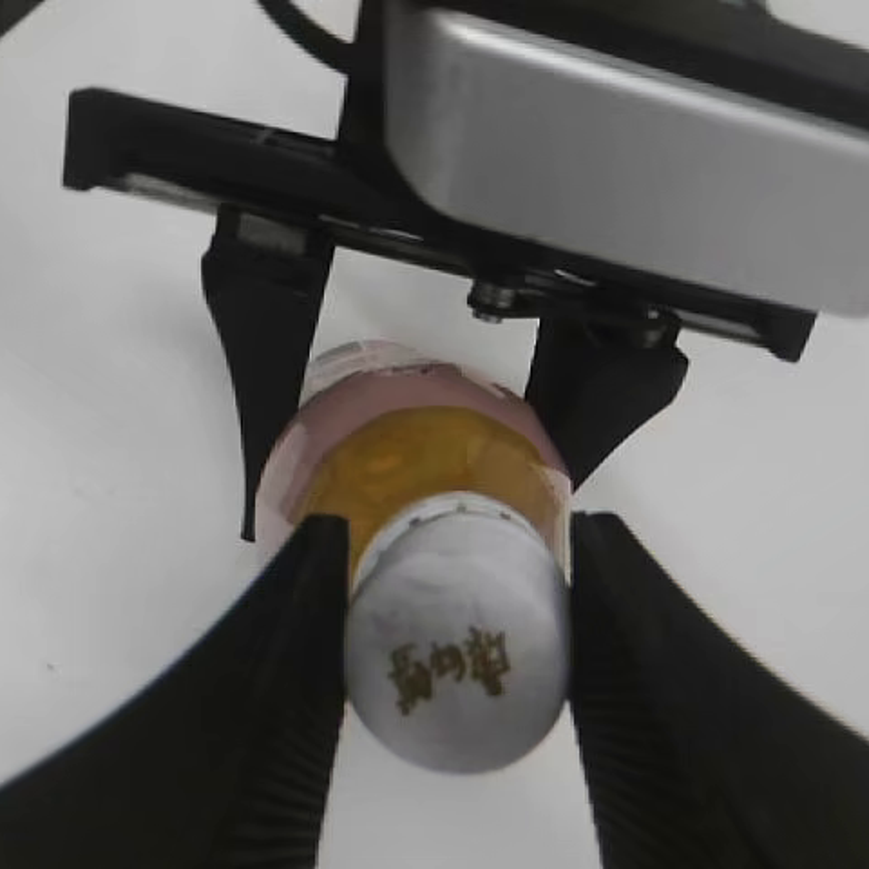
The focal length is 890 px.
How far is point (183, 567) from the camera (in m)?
0.301
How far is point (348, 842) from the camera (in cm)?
31.0
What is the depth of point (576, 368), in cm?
20.1
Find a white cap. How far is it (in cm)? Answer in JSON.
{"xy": [457, 623], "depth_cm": 10.6}
